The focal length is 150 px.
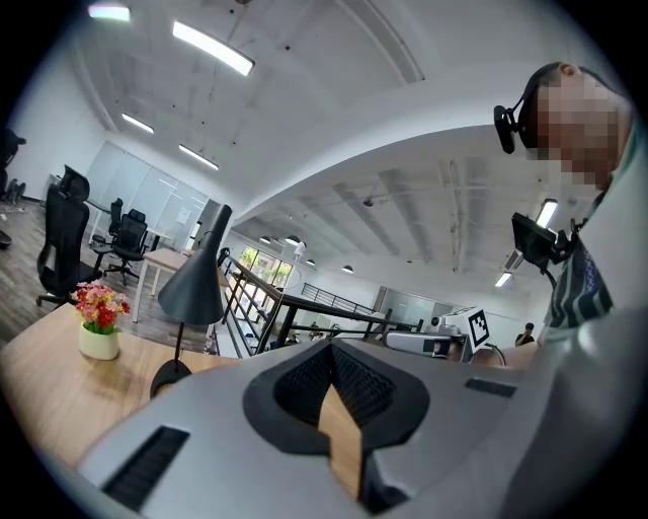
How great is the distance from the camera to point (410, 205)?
3.262 m

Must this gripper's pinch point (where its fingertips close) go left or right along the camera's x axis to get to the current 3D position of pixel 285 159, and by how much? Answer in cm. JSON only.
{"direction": "left", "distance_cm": 105.7}

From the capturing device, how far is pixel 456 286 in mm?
4758

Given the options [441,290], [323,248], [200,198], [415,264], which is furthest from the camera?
[323,248]

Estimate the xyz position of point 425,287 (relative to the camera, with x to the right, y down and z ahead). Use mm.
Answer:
(3963, 1018, 5486)

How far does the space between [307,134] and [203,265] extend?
10.707 ft

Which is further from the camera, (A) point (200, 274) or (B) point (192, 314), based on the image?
(A) point (200, 274)

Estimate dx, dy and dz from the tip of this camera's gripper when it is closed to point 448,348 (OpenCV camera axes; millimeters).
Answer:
(178, 79, 70)

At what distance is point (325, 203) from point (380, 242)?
9.071 feet

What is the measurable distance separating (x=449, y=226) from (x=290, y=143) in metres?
4.050

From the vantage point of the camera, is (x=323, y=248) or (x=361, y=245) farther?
(x=323, y=248)

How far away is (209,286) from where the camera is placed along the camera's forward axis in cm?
26.2

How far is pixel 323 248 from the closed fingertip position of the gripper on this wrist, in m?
7.897

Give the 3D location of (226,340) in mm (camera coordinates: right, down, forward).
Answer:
(-1230, 954, 1550)

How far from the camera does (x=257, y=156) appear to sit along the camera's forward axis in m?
3.464

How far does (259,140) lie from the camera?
283.1cm

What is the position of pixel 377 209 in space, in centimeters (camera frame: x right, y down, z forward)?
(141.3, -149.0, 407.1)

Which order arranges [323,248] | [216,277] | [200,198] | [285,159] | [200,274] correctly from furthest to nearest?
[323,248] > [200,198] > [285,159] > [216,277] > [200,274]

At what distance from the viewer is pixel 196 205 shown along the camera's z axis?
3746mm

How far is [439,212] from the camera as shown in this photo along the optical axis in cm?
296.7

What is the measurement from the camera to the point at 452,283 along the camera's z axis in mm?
4883

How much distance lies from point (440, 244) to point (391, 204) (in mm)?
2211

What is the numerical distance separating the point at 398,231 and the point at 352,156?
424.1 cm

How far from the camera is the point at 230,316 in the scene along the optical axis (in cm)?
198.0

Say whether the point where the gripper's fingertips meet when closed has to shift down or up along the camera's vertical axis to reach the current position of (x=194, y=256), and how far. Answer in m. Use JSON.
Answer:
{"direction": "up", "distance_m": 0.064}

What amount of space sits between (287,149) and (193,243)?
637.1 centimetres
